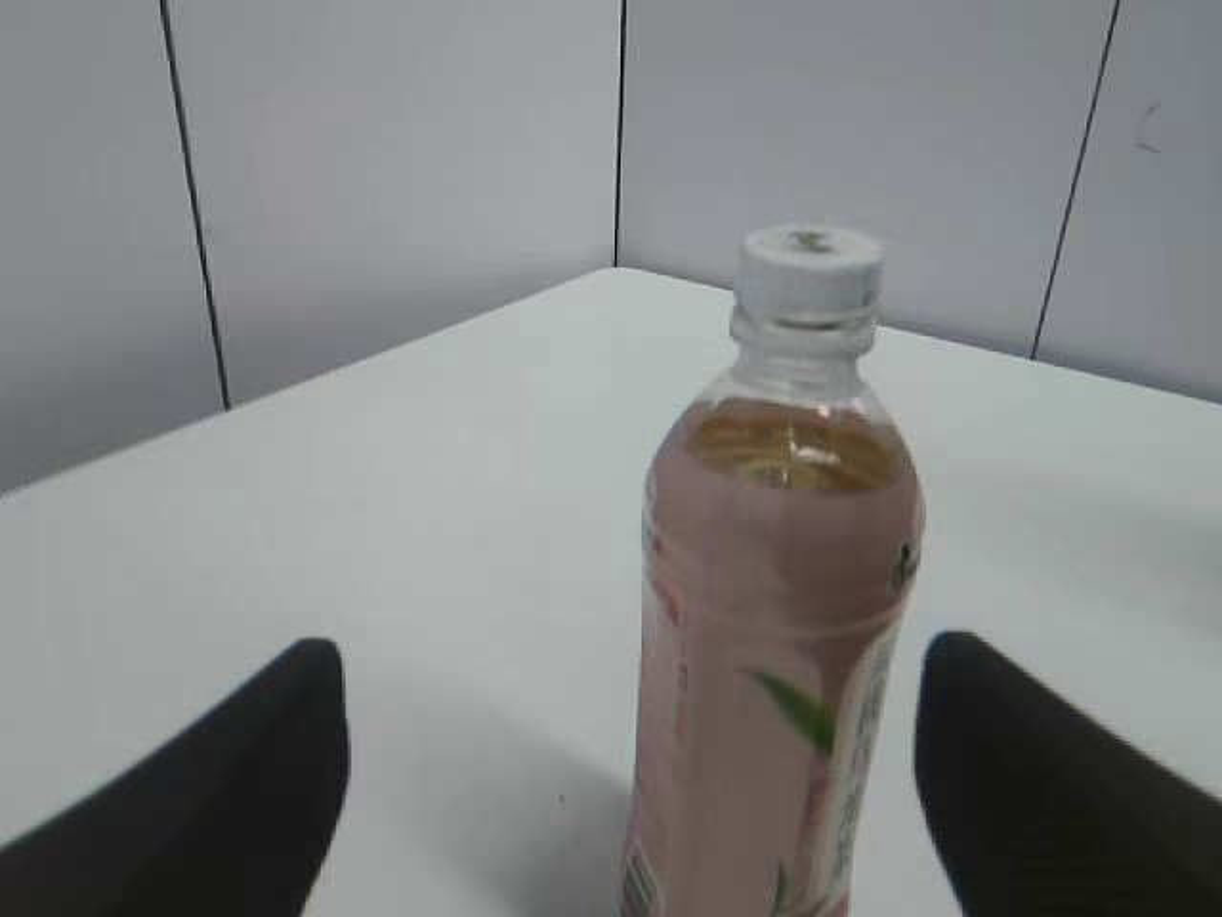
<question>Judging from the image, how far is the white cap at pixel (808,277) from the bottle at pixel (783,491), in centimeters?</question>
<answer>4.3</answer>
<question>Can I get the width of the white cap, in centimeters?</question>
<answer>2.8</answer>
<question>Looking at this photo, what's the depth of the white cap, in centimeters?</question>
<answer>18.3</answer>
